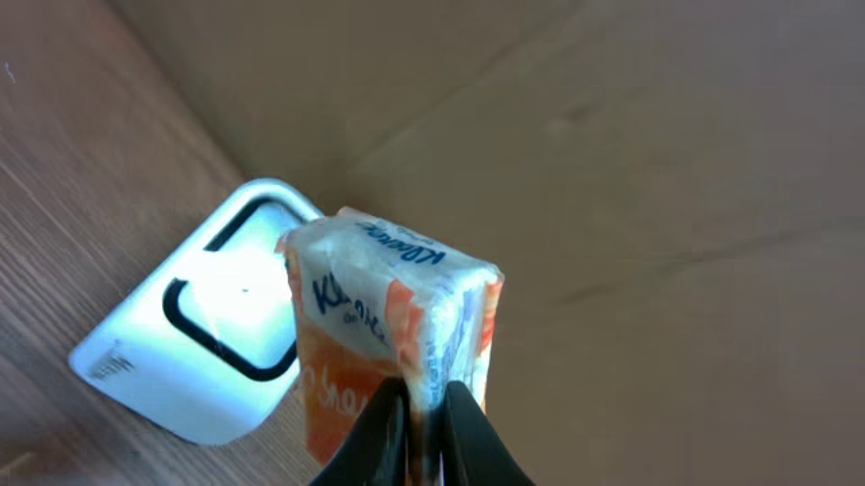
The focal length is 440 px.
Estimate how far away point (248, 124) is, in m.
0.328
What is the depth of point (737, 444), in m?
0.267
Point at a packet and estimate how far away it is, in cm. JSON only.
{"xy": [395, 296], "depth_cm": 8.8}
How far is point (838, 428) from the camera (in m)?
0.236
